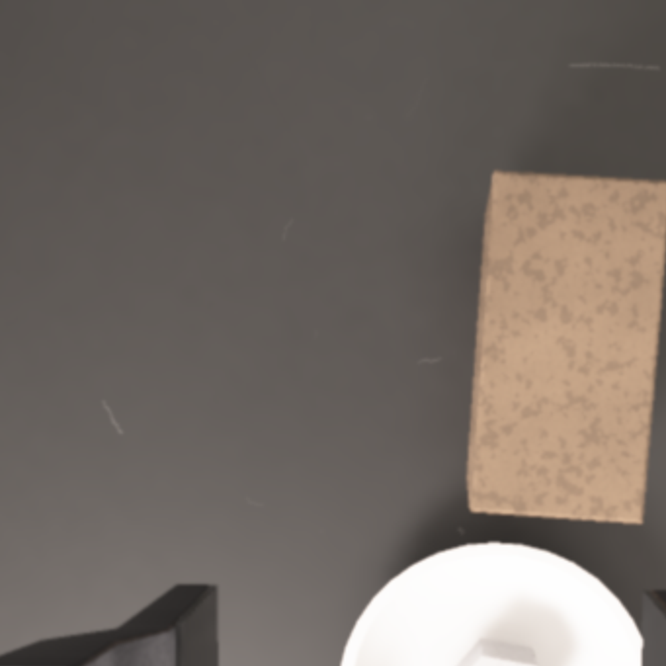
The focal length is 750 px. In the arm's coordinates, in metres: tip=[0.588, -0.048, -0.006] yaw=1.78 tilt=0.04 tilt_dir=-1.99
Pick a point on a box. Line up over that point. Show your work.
Box: pixel (567, 346)
Where the gripper would land: (437, 557)
Gap right in the picture ~ 0.028 m
Gap up in the picture ~ 0.054 m
Picture right, in the arm's axes = (cos(yaw), sin(yaw)) = (cos(1.78), sin(1.78)) = (-0.208, 0.978)
Picture up, in the arm's axes = (-sin(yaw), cos(yaw)) = (-0.978, -0.208)
Move = gap right * picture right + gap up * picture up = 0.028 * (-0.208, 0.978) + 0.054 * (-0.978, -0.208) = (-0.059, 0.016) m
Target = tip + move = (0.588, -0.048) + (-0.059, 0.016) = (0.529, -0.032) m
Distance to move = sqrt((-0.059)**2 + 0.016**2) = 0.061 m
Lined up before the move (within 0.02 m)? 0.061 >= 0.02, so no
